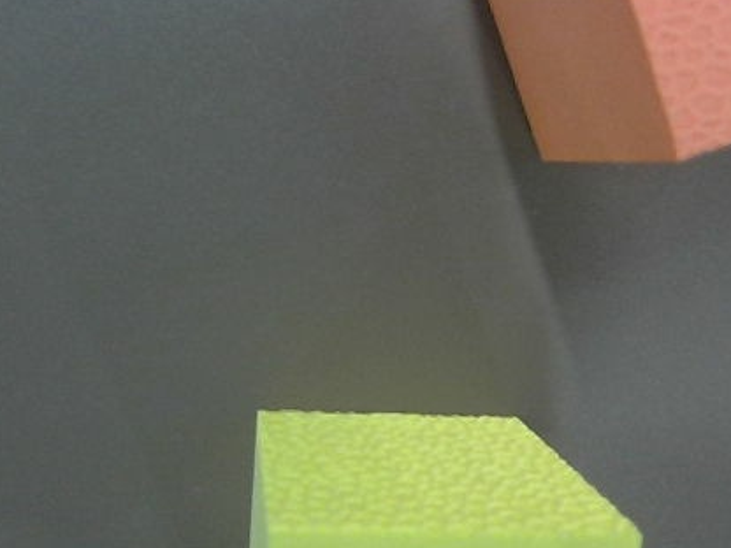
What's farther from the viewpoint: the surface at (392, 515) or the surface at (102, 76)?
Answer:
The surface at (102, 76) is more distant.
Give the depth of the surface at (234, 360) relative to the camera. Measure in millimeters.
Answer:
The camera is 182 mm from the surface at (234, 360).
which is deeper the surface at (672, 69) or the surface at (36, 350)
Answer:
The surface at (36, 350) lies farther out.
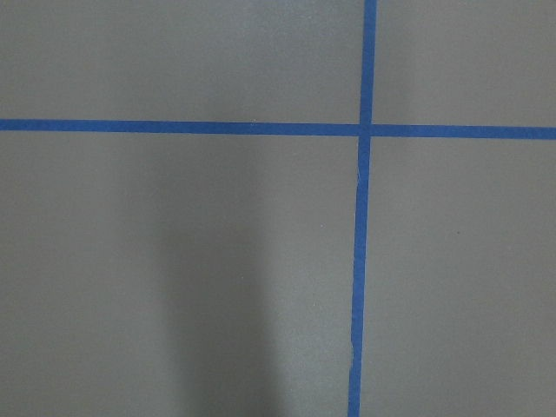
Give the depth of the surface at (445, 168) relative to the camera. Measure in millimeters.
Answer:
The camera is 334 mm from the surface at (445, 168).
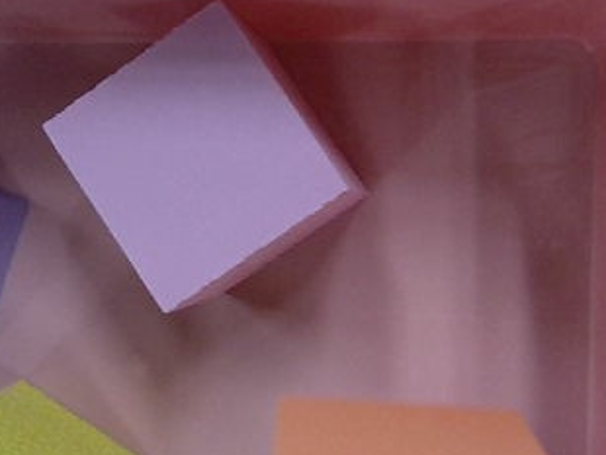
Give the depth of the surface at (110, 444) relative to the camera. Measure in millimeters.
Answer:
The camera is 314 mm from the surface at (110, 444).
